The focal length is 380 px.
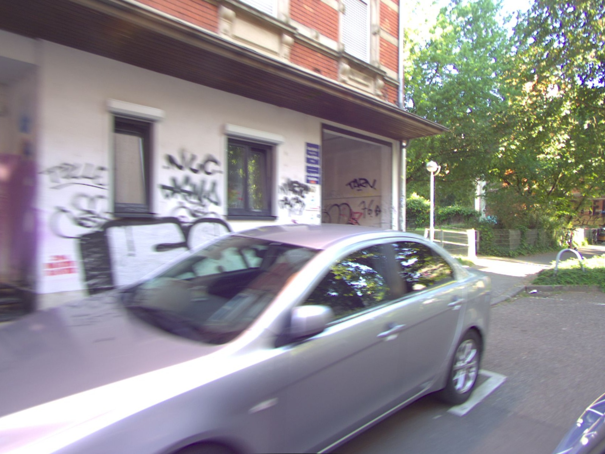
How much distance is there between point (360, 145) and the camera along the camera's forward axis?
10079mm

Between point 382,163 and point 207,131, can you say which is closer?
point 207,131

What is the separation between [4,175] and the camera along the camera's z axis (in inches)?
199

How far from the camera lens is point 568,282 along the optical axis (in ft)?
29.5

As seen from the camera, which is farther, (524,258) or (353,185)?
(524,258)

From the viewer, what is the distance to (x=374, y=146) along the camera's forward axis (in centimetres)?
976

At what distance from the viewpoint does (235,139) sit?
629 centimetres

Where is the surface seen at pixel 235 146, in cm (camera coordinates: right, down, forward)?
(-120, -138, 673)

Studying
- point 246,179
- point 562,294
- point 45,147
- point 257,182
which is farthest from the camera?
point 562,294

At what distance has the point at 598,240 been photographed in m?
26.8

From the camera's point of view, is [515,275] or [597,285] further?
[515,275]

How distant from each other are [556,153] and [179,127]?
12.2 meters

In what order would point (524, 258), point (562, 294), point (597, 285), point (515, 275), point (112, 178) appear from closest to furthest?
point (112, 178), point (562, 294), point (597, 285), point (515, 275), point (524, 258)

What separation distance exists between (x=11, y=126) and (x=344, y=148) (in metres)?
7.53

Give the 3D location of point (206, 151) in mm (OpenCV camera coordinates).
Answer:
(-1500, -1139, 5810)

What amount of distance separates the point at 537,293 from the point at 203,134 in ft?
25.7

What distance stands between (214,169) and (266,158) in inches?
61.7

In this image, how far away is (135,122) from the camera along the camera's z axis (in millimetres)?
5166

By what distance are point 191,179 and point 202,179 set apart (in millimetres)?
187

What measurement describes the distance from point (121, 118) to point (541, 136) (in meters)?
13.9

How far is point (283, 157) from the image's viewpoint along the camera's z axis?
690cm

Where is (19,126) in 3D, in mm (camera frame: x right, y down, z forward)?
(-3633, -1244, 4757)

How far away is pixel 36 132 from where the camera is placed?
14.5ft
